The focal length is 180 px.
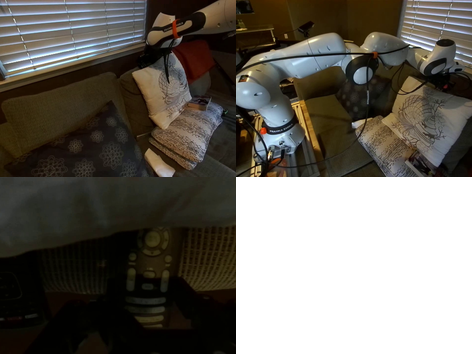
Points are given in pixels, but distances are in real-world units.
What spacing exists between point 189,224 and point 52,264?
4.67 inches

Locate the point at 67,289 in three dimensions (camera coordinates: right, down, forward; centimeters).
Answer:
(-5.4, 2.6, 19.0)

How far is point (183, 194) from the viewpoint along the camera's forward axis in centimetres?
6.7

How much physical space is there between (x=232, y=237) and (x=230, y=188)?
9.0cm

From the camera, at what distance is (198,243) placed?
0.483ft

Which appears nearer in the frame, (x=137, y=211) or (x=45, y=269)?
(x=137, y=211)

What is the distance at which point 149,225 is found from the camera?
8.0 cm

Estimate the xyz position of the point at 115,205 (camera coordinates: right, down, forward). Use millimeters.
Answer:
(-1, -22, 66)

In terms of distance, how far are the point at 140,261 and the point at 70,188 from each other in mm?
83

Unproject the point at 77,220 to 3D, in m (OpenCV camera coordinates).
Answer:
(-0.016, -0.018, 0.069)

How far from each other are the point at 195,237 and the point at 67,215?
0.364ft

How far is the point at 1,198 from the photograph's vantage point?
60 mm

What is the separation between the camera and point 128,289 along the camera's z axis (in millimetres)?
138

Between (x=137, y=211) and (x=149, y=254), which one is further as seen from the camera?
(x=149, y=254)

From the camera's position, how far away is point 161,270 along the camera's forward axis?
0.136m

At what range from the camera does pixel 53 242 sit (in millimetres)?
78

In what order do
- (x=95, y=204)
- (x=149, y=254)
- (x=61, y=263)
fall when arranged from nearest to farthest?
1. (x=95, y=204)
2. (x=149, y=254)
3. (x=61, y=263)

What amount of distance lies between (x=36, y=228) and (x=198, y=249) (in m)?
0.126

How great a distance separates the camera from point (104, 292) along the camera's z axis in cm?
18.7

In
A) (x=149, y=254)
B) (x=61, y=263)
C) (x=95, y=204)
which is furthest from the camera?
(x=61, y=263)

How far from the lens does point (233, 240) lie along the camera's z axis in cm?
14.5
